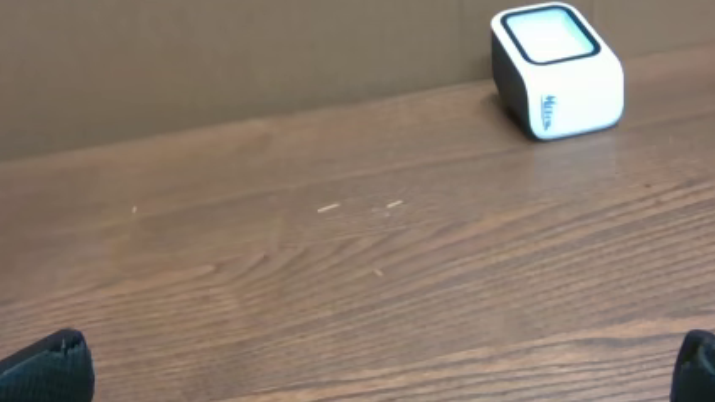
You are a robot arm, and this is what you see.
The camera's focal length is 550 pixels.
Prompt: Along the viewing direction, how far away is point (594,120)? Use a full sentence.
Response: The photo places point (594,120) at a depth of 18.7 inches.

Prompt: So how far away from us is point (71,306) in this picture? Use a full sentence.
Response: Judging by eye, point (71,306) is 15.4 inches from the camera.

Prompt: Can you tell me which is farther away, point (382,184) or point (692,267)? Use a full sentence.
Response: From the camera's viewpoint, the farther of point (382,184) and point (692,267) is point (382,184).

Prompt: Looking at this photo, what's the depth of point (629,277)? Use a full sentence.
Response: Relative to the camera, point (629,277) sits at a depth of 13.2 inches.

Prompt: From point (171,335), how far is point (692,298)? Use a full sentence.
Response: The real-world distance between point (171,335) and point (692,298) is approximately 12.4 inches.

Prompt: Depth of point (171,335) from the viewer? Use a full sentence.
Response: From the lens, point (171,335) is about 13.9 inches away.

